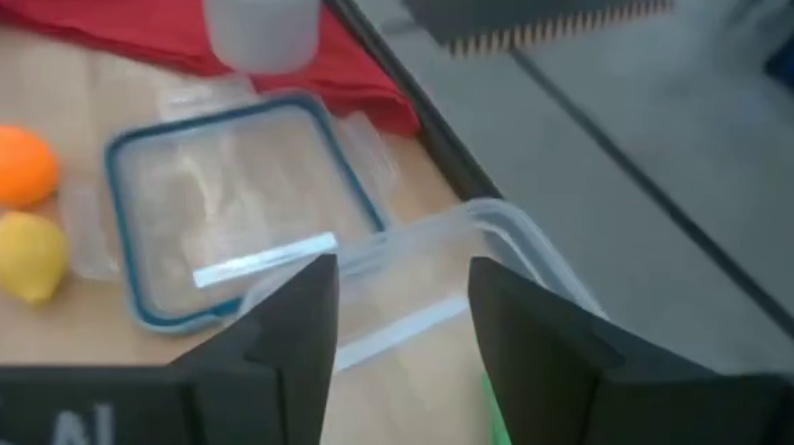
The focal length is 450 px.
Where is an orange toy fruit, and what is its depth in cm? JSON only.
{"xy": [3, 160], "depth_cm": 27.4}
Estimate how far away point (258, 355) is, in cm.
6.2
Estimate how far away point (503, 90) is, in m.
1.755
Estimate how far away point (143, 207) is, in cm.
30.5
